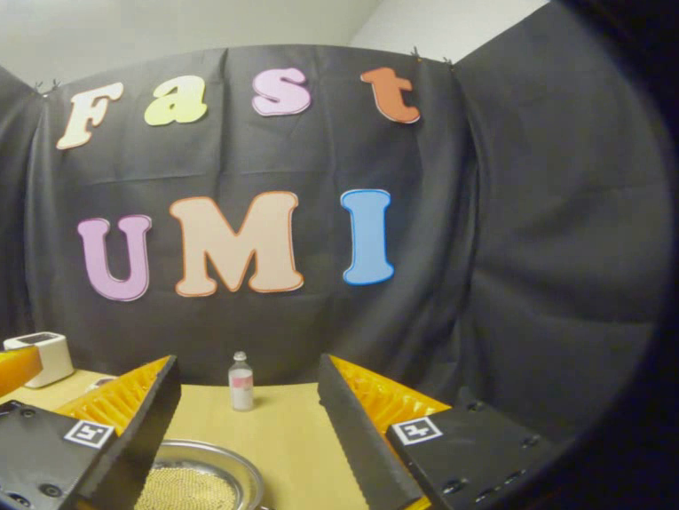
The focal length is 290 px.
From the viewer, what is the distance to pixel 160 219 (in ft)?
2.281

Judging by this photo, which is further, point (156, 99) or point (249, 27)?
point (249, 27)

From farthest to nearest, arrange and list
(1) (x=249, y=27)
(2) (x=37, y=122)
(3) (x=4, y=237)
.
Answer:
(1) (x=249, y=27) → (2) (x=37, y=122) → (3) (x=4, y=237)

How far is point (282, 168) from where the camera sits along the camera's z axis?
78.4 cm

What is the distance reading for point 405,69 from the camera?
920mm

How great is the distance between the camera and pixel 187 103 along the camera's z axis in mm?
704

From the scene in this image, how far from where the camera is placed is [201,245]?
728mm

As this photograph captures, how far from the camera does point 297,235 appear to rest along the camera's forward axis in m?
0.799

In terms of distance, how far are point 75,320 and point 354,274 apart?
0.932 meters

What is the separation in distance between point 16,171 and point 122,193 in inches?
19.67

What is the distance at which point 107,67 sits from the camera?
0.628m

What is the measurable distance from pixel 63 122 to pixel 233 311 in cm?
103.1

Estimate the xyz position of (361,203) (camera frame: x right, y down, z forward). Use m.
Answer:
(0.071, -0.172, 0.842)

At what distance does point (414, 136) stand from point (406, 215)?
32.1cm

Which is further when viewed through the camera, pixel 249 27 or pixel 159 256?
pixel 249 27

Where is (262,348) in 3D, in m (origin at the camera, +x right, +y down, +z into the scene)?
(-0.213, 0.318, 0.787)

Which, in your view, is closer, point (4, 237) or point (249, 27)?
point (4, 237)

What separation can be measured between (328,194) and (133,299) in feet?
2.267

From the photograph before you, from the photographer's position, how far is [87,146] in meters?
0.607

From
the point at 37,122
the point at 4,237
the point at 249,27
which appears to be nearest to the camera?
the point at 4,237

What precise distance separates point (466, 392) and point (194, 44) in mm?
1812

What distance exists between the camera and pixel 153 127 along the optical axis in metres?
0.675

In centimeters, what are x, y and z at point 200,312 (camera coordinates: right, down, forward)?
(-39.0, 19.4, 73.7)
